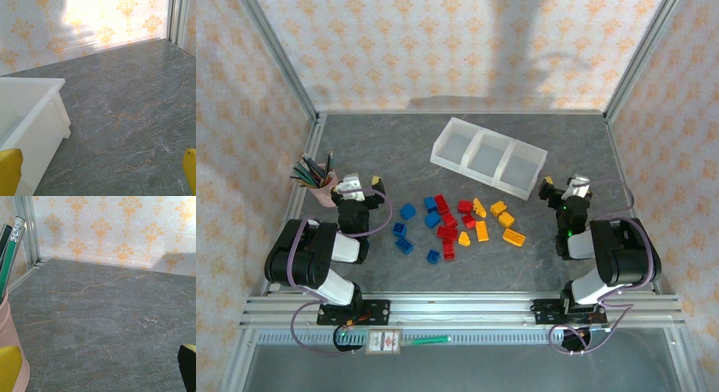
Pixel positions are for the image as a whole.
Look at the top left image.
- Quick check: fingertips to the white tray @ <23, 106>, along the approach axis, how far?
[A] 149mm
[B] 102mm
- [A]
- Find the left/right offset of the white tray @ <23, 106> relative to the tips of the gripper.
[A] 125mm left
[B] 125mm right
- [A]
